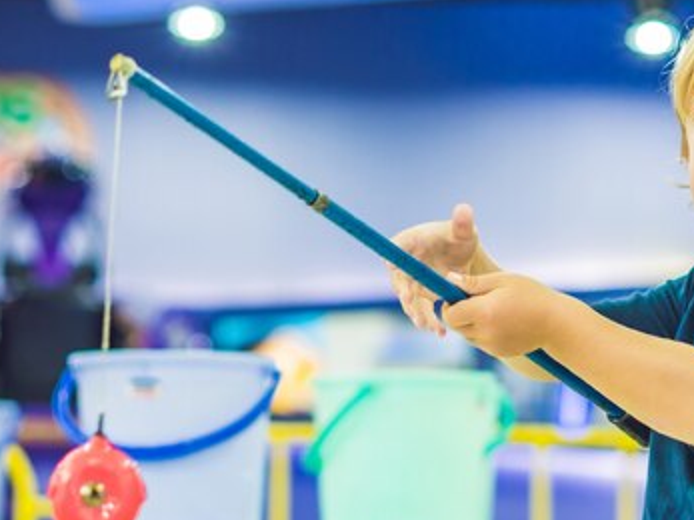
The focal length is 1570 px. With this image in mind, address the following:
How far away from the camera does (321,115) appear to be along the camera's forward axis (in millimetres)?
8282

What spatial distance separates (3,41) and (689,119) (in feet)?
24.4

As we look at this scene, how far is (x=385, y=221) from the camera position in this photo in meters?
8.04

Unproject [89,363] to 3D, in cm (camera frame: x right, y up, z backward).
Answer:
(-36, -14, -222)

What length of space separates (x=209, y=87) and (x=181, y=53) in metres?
0.24

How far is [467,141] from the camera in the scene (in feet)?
26.7

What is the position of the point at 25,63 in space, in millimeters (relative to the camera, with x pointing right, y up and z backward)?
(-1696, 1041, -8401)

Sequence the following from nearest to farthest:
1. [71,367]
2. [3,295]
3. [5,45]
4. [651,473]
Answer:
1. [651,473]
2. [71,367]
3. [3,295]
4. [5,45]

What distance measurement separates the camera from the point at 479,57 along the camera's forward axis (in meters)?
8.23

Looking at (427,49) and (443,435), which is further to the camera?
(427,49)

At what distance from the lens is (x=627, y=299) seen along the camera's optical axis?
1579 mm

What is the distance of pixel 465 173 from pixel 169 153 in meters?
1.54

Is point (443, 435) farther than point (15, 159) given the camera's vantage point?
No

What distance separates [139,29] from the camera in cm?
846

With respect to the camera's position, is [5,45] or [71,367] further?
[5,45]

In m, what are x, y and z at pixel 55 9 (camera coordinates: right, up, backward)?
(-1.55, 1.33, -8.44)

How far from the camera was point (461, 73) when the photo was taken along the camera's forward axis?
8.22m

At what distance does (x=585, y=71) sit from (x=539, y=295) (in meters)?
7.13

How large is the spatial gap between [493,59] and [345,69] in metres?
0.79

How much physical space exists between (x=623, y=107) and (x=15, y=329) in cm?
335

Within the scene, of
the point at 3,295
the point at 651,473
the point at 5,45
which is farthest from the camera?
the point at 5,45

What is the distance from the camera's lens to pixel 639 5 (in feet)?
22.4

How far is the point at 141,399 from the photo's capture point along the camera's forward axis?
218cm
